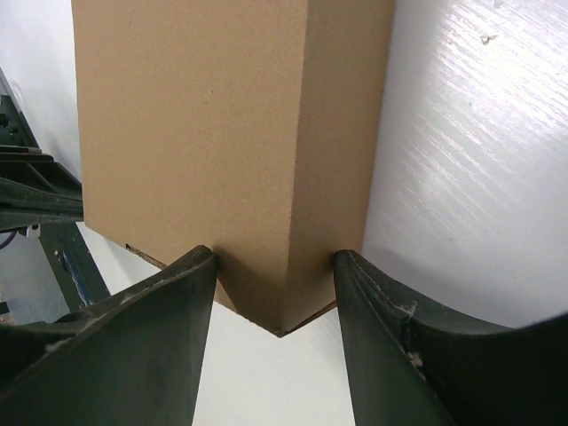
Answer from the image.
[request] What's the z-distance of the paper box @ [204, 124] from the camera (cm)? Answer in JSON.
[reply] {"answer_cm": 15}
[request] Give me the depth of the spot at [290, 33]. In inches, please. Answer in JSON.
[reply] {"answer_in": 5}
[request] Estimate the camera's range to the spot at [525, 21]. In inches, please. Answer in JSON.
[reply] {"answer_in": 5}
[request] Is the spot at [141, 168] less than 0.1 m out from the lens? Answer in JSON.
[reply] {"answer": false}
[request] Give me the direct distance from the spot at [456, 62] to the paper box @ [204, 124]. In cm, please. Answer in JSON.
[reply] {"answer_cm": 10}
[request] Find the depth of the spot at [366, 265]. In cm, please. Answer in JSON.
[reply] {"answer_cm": 12}
